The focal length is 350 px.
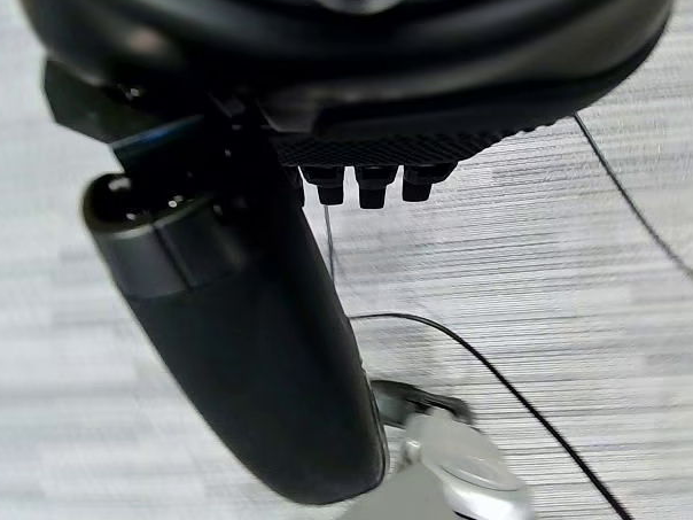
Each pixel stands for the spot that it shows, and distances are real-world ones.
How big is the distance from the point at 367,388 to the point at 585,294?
66.7 centimetres

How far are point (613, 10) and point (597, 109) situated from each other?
0.74 meters

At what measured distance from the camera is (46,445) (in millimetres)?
699

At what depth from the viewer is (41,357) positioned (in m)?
0.71

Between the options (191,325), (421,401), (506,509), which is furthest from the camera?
(421,401)

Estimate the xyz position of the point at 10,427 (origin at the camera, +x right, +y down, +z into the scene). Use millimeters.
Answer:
(-705, 352, 709)

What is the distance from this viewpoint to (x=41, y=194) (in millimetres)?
745

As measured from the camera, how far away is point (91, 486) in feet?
2.25

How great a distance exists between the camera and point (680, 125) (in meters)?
0.60

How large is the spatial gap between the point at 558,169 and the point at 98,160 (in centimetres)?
90.4

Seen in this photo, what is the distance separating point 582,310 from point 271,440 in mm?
690

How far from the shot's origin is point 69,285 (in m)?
0.71

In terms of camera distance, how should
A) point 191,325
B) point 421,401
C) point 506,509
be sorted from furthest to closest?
1. point 421,401
2. point 506,509
3. point 191,325

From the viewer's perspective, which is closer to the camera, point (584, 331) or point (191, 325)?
point (191, 325)

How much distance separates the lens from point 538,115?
0.06 meters

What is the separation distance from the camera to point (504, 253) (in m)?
0.62

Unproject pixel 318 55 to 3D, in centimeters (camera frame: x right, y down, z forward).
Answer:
(-0.4, -2.8, 4.9)

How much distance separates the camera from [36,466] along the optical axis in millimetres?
700

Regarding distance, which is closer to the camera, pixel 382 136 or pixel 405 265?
pixel 382 136

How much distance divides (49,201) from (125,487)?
0.61 meters

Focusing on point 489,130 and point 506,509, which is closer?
point 489,130

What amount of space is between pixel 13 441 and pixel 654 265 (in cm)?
129.3

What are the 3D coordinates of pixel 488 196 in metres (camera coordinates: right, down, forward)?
(0.258, -0.114, 0.633)
